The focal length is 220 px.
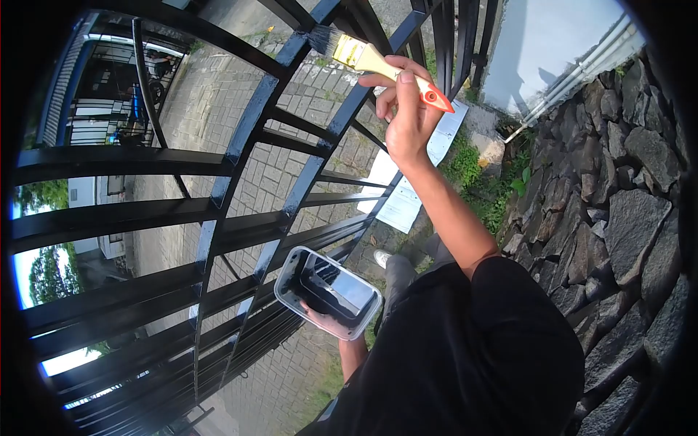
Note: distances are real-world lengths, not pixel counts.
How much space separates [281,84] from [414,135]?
6.66 inches

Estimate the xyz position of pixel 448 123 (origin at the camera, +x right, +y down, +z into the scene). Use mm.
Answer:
(562, -598, 1156)

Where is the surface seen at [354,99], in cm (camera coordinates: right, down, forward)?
(-0.1, -24.6, 39.5)

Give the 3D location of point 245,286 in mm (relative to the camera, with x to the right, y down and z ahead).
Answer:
(-282, 162, 510)

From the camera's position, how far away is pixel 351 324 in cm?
38.9

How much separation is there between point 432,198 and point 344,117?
0.246 m

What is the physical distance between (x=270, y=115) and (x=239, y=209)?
192.2 cm

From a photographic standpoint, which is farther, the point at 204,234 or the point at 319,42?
the point at 204,234

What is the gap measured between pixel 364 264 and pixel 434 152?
86.2 cm

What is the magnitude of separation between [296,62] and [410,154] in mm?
181

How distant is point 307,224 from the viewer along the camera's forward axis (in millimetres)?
1628

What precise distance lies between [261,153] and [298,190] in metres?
1.576

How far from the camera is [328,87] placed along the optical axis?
149.2cm

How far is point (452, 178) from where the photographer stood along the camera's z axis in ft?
4.077

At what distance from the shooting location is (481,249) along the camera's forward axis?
30.7cm

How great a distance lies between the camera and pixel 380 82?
201mm

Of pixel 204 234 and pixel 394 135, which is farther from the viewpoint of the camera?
pixel 204 234

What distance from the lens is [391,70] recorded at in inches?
7.38

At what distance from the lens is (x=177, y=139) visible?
2.428 meters

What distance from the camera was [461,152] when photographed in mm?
1197
